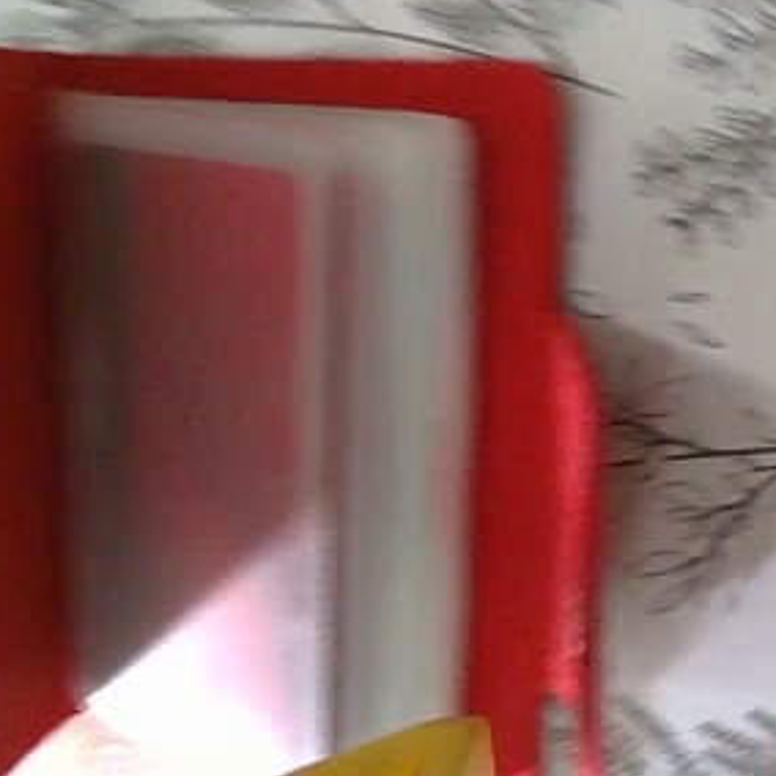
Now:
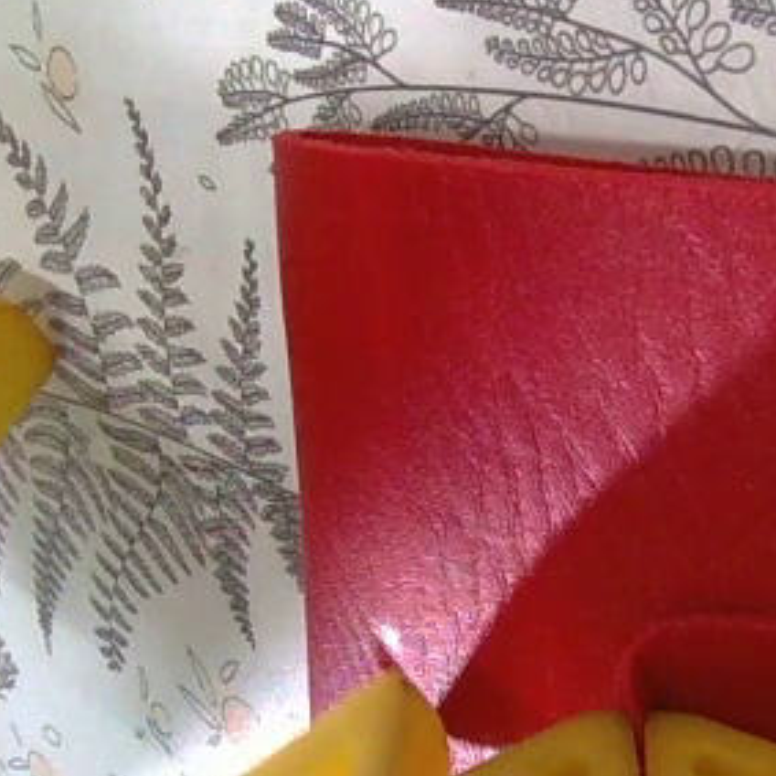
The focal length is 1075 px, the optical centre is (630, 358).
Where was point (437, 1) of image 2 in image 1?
out of view
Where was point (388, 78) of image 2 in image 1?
[127, 18]
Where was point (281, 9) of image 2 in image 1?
out of view
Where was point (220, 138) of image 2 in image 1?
hidden
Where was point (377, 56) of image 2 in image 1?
[119, 3]
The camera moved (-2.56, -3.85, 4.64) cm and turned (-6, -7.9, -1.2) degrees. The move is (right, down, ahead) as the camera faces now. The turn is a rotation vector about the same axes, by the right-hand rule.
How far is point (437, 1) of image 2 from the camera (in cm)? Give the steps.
Same point in image 1: out of view, so can't triangulate
Depth ≈ 10.8 cm
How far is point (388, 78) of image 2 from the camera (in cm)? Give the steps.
Same point in image 1: (127, 18)
Lens distortion: small
Without the rotation = (127, 18) rotated by (6, 7.9, 1.2) degrees = (290, -98)
Disparity in y = -98 - 78 = -176 px
Pixels from centre = -98 - 358 = -456 px
Depth = (focal length × move down - pixels from centre × move ahead) / disparity = (1075 × (-3.85) - (-456) × 4.64) / (-176) = (-4138.75 - (-2115.84)) / (-176) = -2022.91 / (-176) = 11.5 cm
